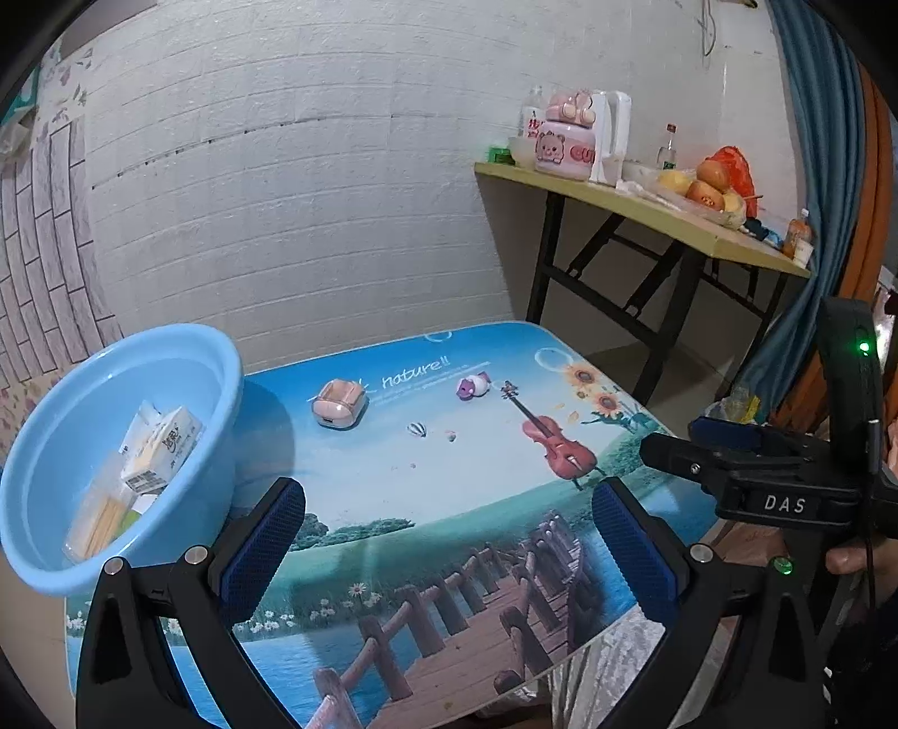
In the comparison between the yellow folding table at (645,207) and the tissue pack at (163,442), the closer to the camera is the tissue pack.
Depth comparison of the pink case at (338,403) and the small purple-and-white toy at (473,386): the farther is the small purple-and-white toy.
Relative to the camera, the light blue basin at (224,359) sits at a depth of 7.9 inches.
The estimated distance from the picture-printed table at (449,538) to the small purple-and-white toy at (473,386) is 5.9 inches.
